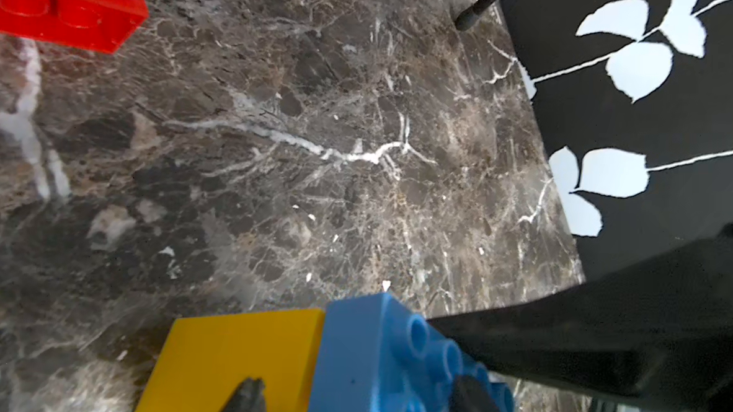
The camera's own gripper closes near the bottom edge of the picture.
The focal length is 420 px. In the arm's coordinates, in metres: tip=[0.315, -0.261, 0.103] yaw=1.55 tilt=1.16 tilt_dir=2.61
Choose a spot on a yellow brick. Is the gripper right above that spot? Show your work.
Yellow brick: pixel (218, 350)
Spot straight below the gripper: (350, 394)
Error right in the image ≈ -0.003 m
Error up in the image ≈ 0.011 m
Image right, in the arm's axes = (cos(yaw), sin(yaw)) = (cos(1.55), sin(1.55)) = (0.021, 1.000)
Image up, in the arm's axes = (-sin(yaw), cos(yaw)) = (-1.000, 0.021)
Move = error right * image right + error up * image up = -0.003 * (0.021, 1.000) + 0.011 * (-1.000, 0.021) = (-0.011, -0.003) m
New position = tip + move = (0.315, -0.261) + (-0.011, -0.003) = (0.304, -0.264) m
Distance to move = sqrt((-0.011)^2 + (-0.003)^2) = 0.011 m
Lined up (within 0.02 m)? 0.011 < 0.02, so yes
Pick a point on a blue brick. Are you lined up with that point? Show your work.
Blue brick: pixel (387, 363)
Spot straight below the gripper: (350, 394)
Error right in the image ≈ 0.000 m
Error up in the image ≈ 0.006 m
Image right, in the arm's axes = (cos(yaw), sin(yaw)) = (cos(1.55), sin(1.55)) = (0.021, 1.000)
Image up, in the arm's axes = (-sin(yaw), cos(yaw)) = (-1.000, 0.021)
Move = error right * image right + error up * image up = 0.000 * (0.021, 1.000) + 0.006 * (-1.000, 0.021) = (-0.006, 0.000) m
New position = tip + move = (0.315, -0.261) + (-0.006, 0.000) = (0.309, -0.261) m
Distance to move = sqrt((-0.006)^2 + 0.000^2) = 0.006 m
Lined up (within 0.02 m)? 0.006 < 0.02, so yes
